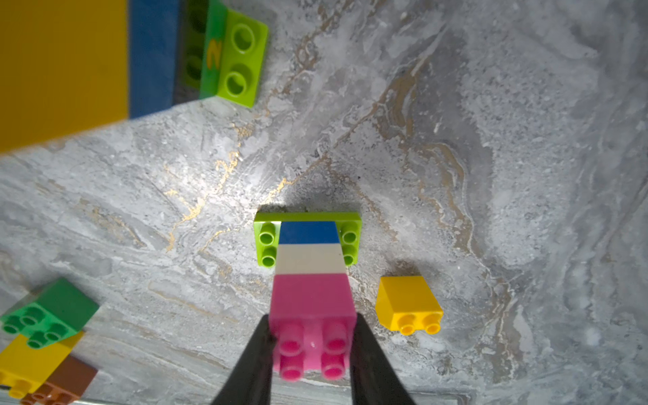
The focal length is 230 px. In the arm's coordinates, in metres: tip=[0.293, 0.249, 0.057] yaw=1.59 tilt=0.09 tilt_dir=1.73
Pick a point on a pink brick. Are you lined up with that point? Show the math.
Pink brick: pixel (314, 315)
Spot straight below the gripper: (315, 327)
Error right in the picture ≈ -0.002 m
Error up in the picture ≈ 0.019 m
Picture right, in the arm's axes = (cos(yaw), sin(yaw)) = (cos(1.59), sin(1.59)) = (-0.019, 1.000)
Picture up, in the arm's axes = (-sin(yaw), cos(yaw)) = (-1.000, -0.019)
Move = error right × picture right + error up × picture up = -0.002 × (-0.019, 1.000) + 0.019 × (-1.000, -0.019) = (-0.019, -0.002) m
New position = tip + move = (0.293, 0.249) + (-0.019, -0.002) = (0.274, 0.247) m
Length of the move = √((-0.019)² + (-0.002)²) = 0.019 m
Lined up (within 0.02 m)? 0.019 < 0.02, so yes
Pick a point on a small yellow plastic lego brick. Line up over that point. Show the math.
Small yellow plastic lego brick: pixel (408, 308)
Spot straight below the gripper: (315, 327)
Error right in the picture ≈ 0.060 m
Error up in the picture ≈ -0.031 m (measured parallel to the ground, though from here the point appears above the landing spot)
Picture right, in the arm's axes = (cos(yaw), sin(yaw)) = (cos(1.59), sin(1.59)) = (-0.019, 1.000)
Picture up, in the arm's axes = (-sin(yaw), cos(yaw)) = (-1.000, -0.019)
Move = error right × picture right + error up × picture up = 0.060 × (-0.019, 1.000) + (-0.031) × (-1.000, -0.019) = (0.030, 0.061) m
New position = tip + move = (0.293, 0.249) + (0.030, 0.061) = (0.323, 0.310) m
Length of the move = √(0.030² + 0.061²) = 0.068 m
Lined up before moving (within 0.02 m)? 0.068 ≥ 0.02, so no
